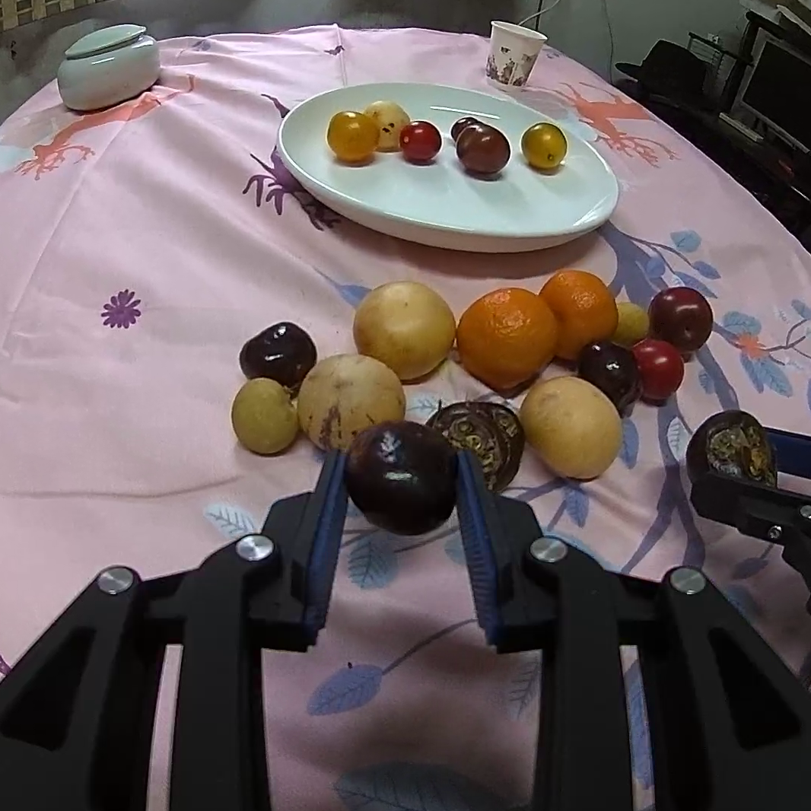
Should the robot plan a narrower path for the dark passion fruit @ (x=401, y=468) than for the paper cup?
yes
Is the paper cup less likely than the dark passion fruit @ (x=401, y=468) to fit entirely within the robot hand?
yes
